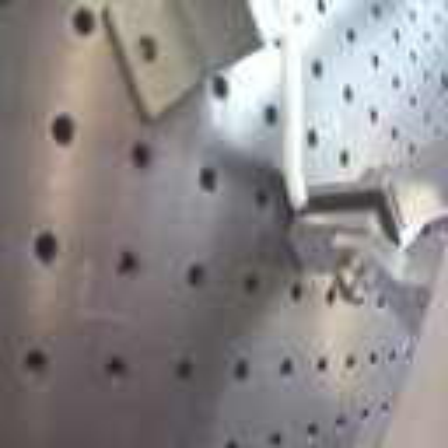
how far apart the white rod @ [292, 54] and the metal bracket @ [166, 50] 4.1 centimeters
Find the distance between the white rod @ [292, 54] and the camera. 11.4 centimeters
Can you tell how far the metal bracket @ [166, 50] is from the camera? 10.6 centimeters
